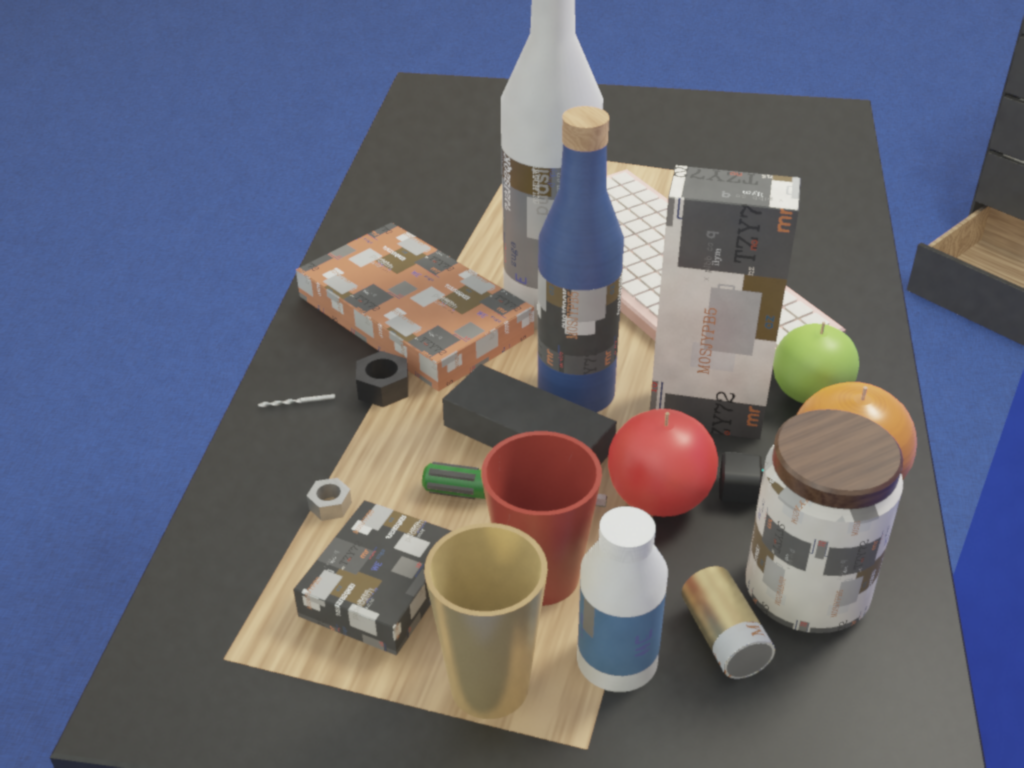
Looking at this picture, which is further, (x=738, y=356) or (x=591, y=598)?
(x=738, y=356)

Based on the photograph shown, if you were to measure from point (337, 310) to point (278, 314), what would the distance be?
2.22 inches

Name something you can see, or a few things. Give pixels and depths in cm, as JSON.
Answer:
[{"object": "plug", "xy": [740, 477], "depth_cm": 81.2}, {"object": "bottle", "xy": [580, 271], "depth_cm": 81.5}]

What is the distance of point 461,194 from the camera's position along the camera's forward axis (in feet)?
3.77

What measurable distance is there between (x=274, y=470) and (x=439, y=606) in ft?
0.87

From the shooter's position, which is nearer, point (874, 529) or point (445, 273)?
point (874, 529)

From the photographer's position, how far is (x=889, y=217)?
1111mm

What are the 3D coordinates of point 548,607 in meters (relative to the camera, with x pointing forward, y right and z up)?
(0.758, 0.023, -0.141)

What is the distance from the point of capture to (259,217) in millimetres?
2618

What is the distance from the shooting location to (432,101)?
1.30 meters

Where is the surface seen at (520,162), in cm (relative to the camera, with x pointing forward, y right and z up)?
(89.1, 0.6, 16.5)

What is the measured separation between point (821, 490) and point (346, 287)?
1.511 feet

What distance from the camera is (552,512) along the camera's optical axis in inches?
27.26

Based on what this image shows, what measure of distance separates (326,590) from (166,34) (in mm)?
2983

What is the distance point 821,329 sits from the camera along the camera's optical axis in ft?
2.88

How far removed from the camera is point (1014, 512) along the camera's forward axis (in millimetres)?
1484

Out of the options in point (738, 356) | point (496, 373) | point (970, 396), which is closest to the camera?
point (738, 356)

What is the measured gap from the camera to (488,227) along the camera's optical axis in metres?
1.10
